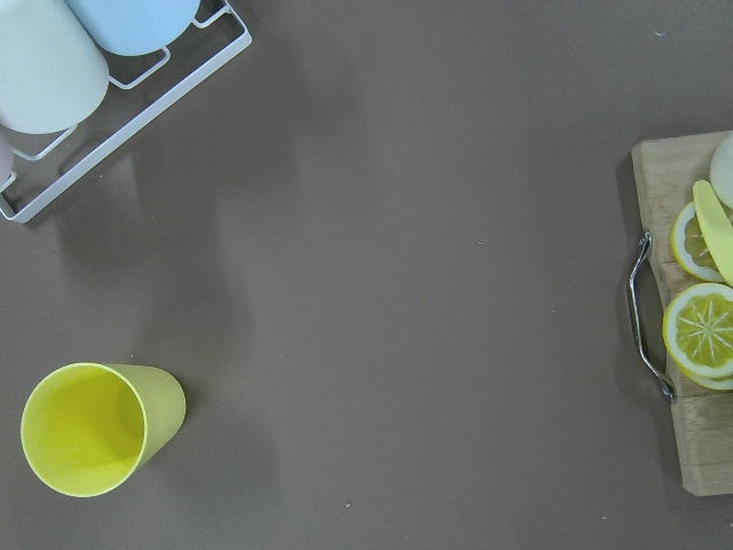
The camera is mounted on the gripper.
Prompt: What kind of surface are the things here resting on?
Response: A plain grey-brown surface

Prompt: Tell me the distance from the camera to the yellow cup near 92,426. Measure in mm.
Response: 358 millimeters.

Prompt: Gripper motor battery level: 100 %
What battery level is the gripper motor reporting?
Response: 100 %

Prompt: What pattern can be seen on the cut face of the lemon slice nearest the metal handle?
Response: Pale lines spread out from the center like the spokes of a wheel.

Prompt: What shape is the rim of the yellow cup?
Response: Round

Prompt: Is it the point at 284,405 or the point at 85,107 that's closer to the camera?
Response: The point at 85,107.

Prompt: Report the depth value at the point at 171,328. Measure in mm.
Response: 390 millimeters.

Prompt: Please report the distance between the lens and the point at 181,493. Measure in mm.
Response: 379 millimeters.

